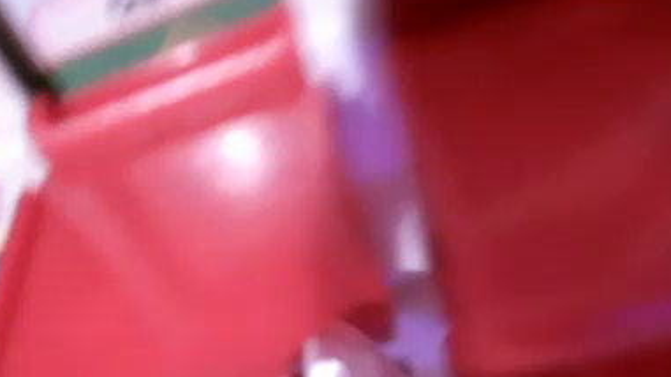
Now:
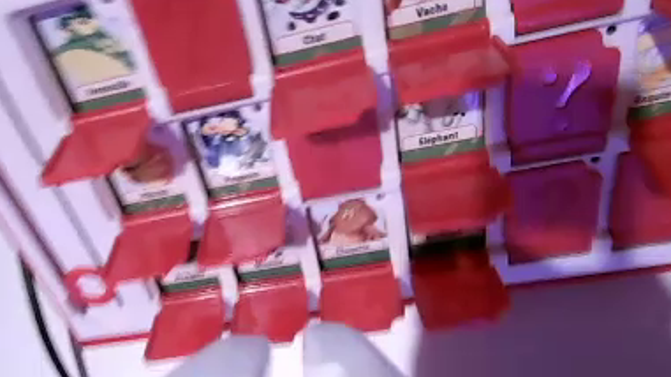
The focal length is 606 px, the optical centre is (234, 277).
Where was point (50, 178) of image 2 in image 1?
out of view
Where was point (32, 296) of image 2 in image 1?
out of view
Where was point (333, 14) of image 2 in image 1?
out of view
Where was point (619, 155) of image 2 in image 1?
out of view
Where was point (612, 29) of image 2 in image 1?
out of view
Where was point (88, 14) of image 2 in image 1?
out of view
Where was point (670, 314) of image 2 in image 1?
out of view
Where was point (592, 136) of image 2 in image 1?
out of view
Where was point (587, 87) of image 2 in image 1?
out of view
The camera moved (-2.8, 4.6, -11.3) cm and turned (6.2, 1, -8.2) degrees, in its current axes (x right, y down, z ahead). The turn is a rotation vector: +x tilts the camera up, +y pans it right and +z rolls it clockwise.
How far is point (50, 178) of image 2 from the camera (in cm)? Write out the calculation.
In image 1: out of view, so can't triangulate
Estimated depth ≈ 16.0 cm
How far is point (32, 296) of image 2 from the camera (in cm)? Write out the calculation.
In image 1: out of view, so can't triangulate
Estimated depth ≈ 26.7 cm
